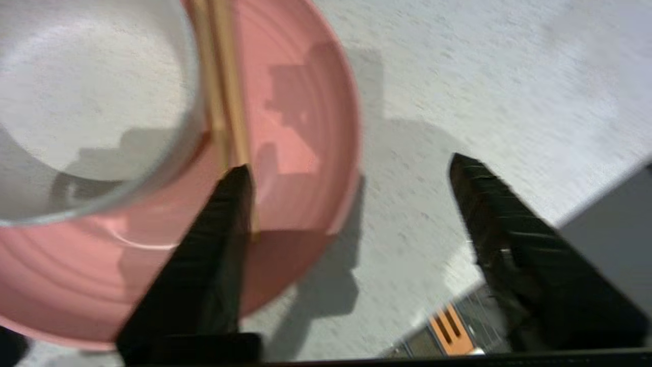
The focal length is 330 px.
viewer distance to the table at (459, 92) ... 0.204 m.
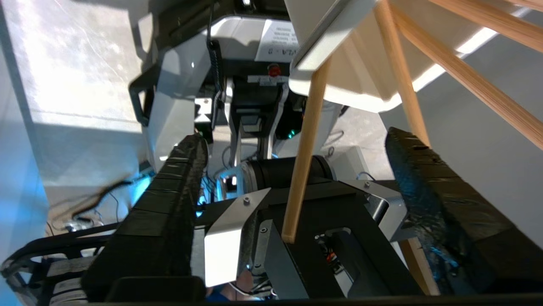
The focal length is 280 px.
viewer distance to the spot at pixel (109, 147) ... 1.127 m.
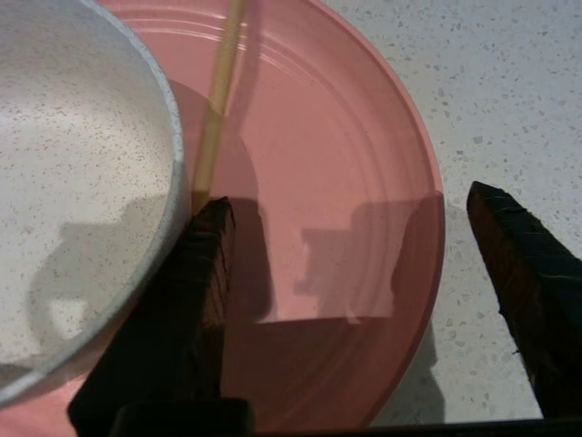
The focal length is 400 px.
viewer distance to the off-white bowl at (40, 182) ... 0.152 m.
